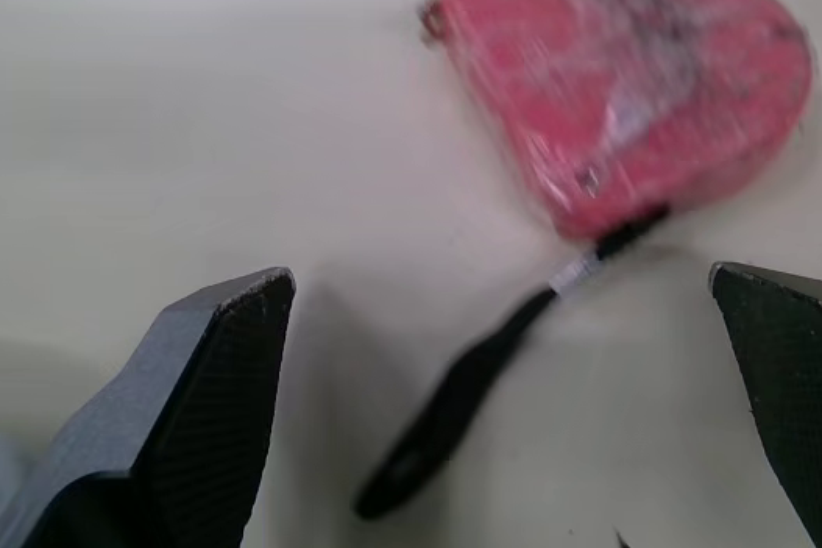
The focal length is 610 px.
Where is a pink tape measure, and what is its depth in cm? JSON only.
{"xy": [637, 80], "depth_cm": 10.4}
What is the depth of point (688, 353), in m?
0.10
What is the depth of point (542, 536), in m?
0.09
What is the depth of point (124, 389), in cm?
6.3
